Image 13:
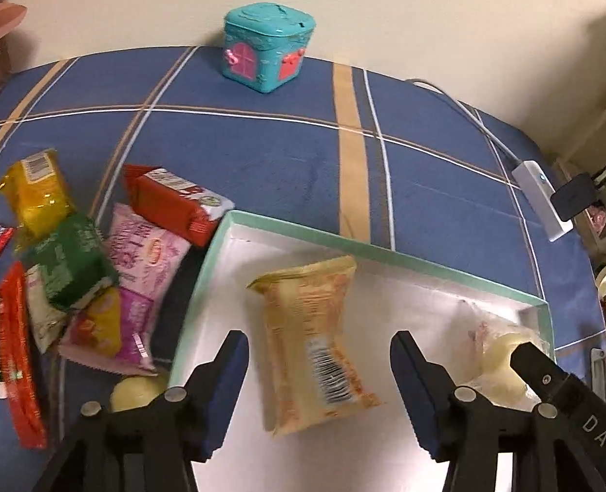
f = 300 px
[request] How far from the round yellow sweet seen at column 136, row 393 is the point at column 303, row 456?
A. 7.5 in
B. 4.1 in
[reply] B.
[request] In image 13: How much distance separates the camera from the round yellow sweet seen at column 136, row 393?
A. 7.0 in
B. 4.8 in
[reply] B.
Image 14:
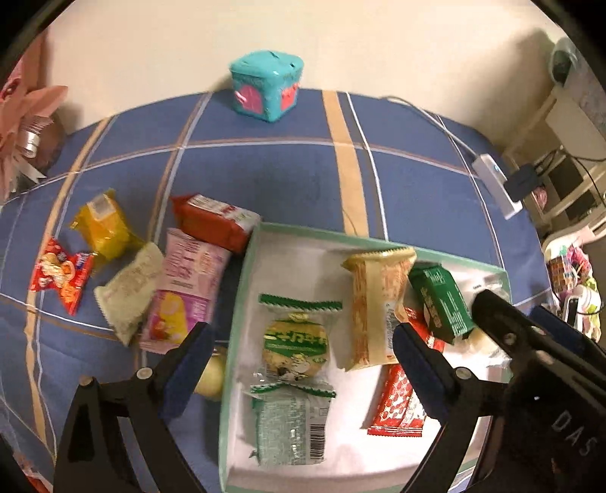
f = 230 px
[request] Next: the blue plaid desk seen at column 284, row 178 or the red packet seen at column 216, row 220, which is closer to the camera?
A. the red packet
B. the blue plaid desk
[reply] A.
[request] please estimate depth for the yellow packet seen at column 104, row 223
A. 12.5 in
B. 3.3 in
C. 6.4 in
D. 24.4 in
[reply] C.
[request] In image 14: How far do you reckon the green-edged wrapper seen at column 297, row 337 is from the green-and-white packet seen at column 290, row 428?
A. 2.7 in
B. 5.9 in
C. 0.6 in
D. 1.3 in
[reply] A.
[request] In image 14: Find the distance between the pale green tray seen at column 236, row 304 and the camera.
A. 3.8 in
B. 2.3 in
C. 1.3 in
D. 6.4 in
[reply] D.
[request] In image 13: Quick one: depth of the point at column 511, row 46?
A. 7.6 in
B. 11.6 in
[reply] B.
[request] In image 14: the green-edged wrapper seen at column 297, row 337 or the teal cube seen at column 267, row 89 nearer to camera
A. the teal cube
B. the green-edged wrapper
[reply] B.
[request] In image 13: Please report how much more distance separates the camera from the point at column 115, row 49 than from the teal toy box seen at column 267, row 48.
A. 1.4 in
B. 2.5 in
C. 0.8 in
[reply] B.
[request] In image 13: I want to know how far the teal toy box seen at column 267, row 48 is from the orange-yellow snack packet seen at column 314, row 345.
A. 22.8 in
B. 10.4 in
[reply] B.
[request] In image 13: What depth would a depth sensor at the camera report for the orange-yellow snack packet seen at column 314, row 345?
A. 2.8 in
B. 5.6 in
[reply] B.
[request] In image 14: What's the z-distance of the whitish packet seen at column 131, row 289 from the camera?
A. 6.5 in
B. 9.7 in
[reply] A.
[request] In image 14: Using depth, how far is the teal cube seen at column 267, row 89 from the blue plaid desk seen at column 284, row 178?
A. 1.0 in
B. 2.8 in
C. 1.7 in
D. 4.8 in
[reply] D.
